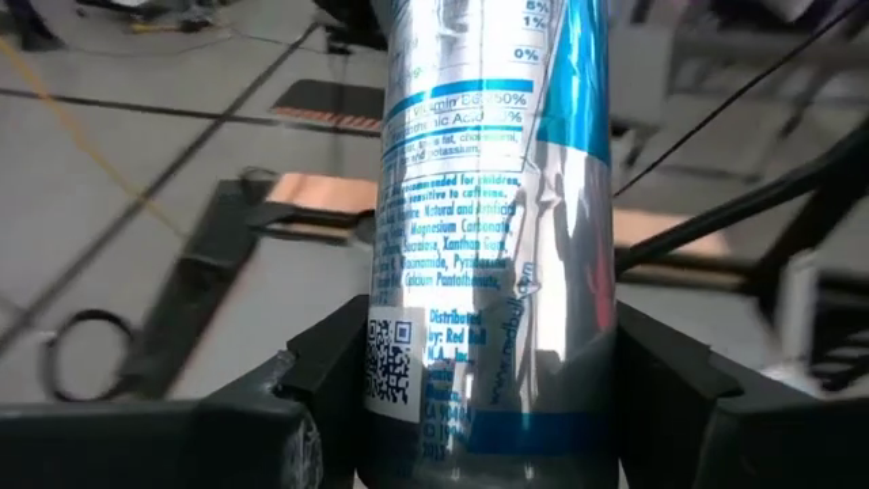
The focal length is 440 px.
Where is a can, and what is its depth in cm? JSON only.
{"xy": [493, 304], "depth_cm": 7.6}
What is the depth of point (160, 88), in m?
2.740
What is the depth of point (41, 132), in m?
2.343
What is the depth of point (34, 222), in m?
1.859
